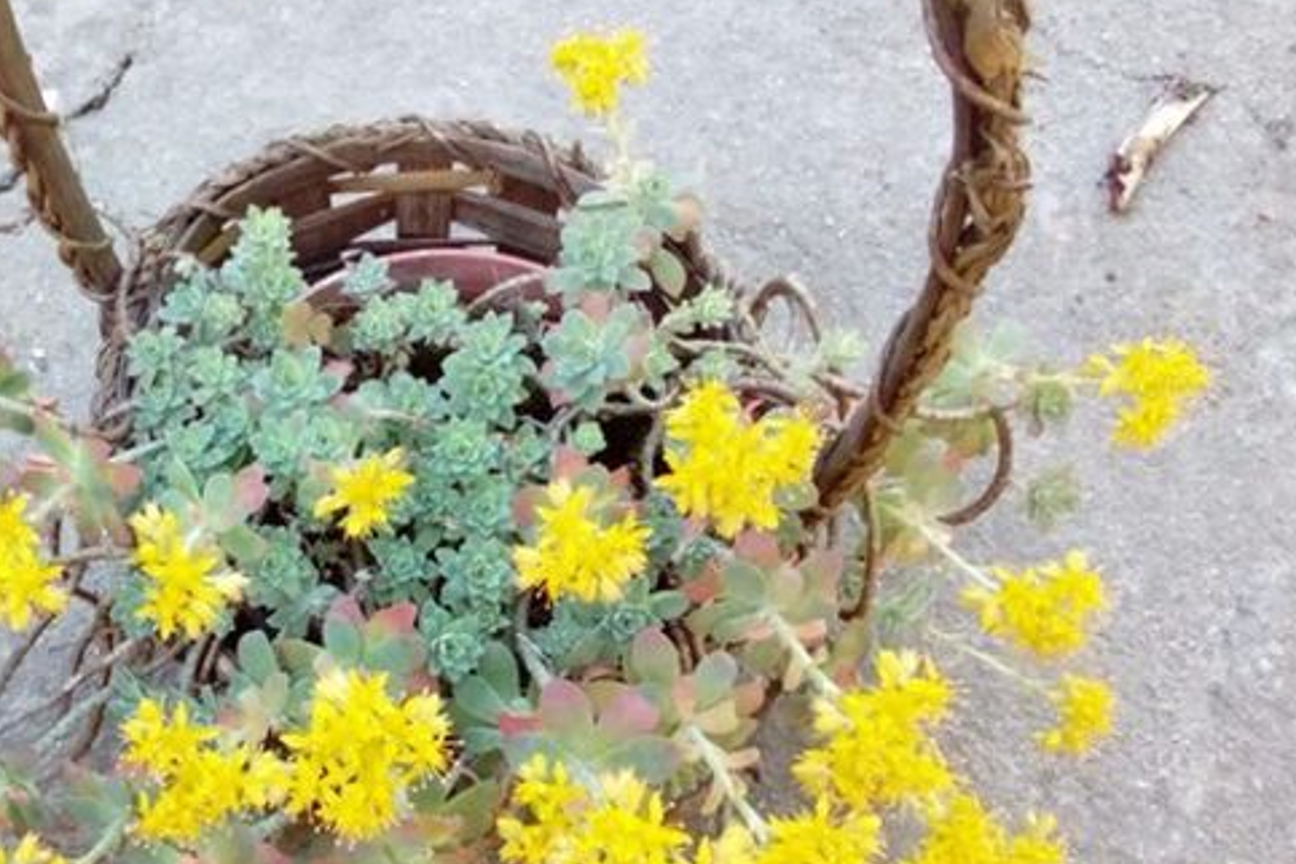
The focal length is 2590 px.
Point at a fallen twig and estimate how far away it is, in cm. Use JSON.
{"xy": [1152, 138], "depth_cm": 73.1}
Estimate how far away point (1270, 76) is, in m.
0.748
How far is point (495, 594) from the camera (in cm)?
52.6
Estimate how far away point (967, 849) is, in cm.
48.5
